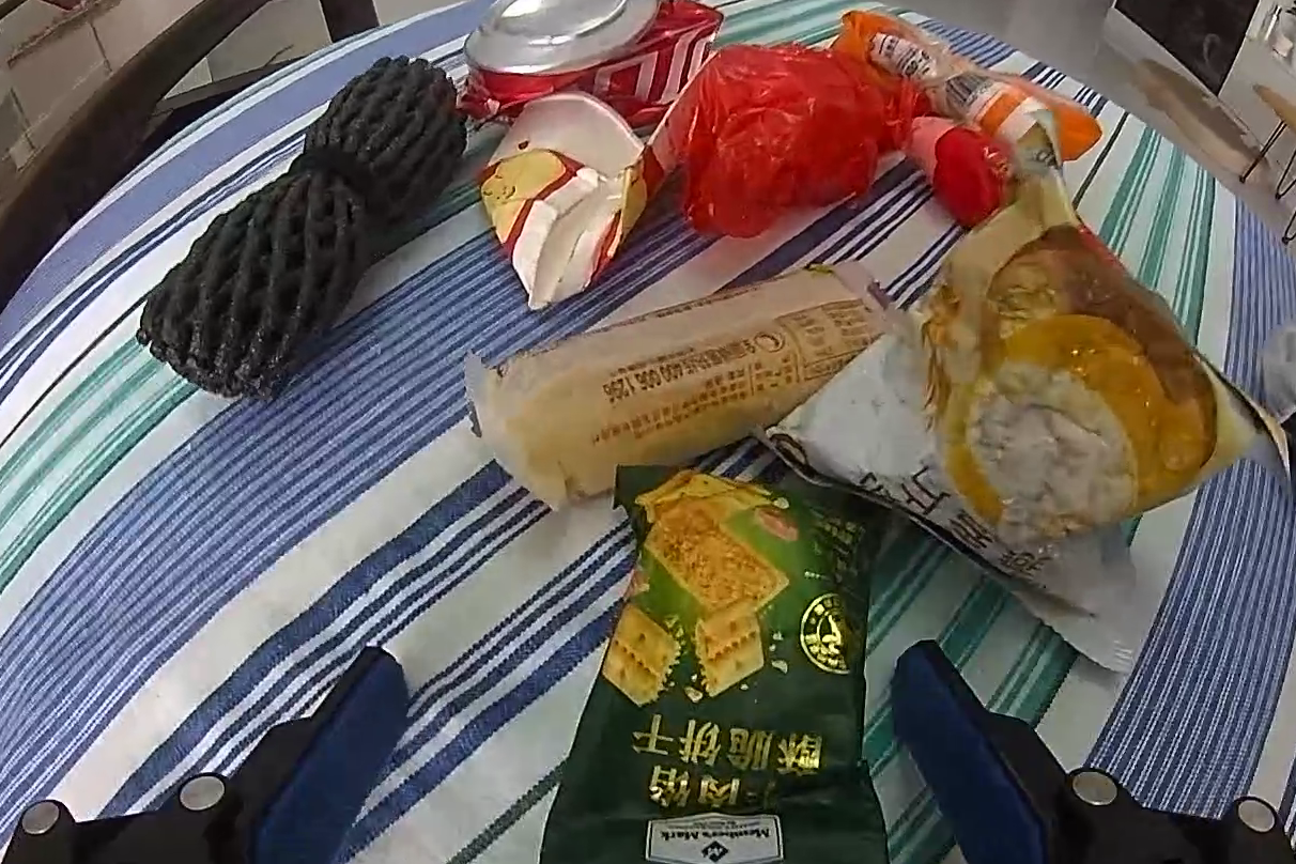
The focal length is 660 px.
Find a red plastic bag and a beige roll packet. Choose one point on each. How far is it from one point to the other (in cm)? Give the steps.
Red plastic bag: pixel (782, 141), depth ≈ 14.1 cm
Beige roll packet: pixel (675, 387), depth ≈ 12.6 cm
Offset in the image plane ≈ 7.0 cm
Depth offset = 14.1 − 12.6 = 1.5 cm
Straight-line distance = √(offset in the image plane² + depth offset²) = √(7.0² + 1.5²) = 7.2 cm
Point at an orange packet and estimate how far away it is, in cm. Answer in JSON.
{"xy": [973, 87], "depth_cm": 18.2}
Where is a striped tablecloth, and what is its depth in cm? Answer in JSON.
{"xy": [117, 579], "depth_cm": 12.2}
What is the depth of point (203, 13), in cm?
29.1
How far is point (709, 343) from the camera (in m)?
0.131
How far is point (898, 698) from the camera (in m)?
0.110
